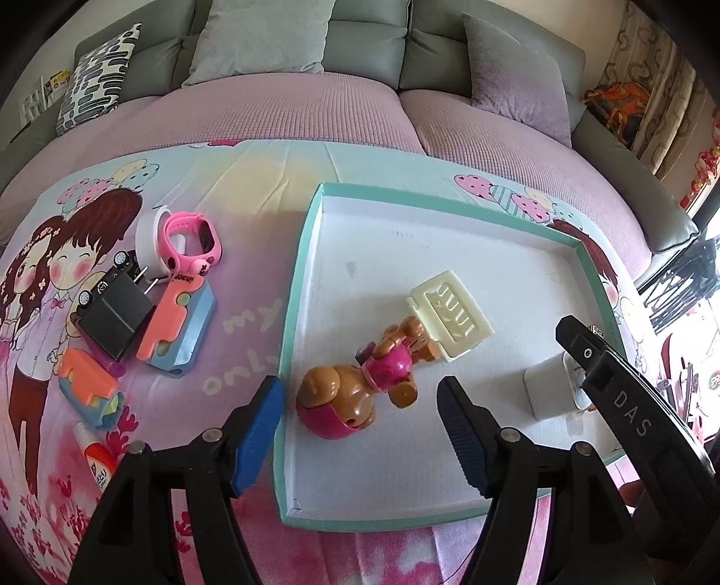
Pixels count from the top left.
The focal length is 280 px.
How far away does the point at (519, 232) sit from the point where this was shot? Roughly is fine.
It's about 9 in away.

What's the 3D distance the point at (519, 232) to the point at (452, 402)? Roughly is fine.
9 in

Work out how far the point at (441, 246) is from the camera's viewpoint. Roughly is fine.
The camera is 9 in from the point at (441, 246).

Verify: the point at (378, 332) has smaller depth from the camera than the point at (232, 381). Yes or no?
no

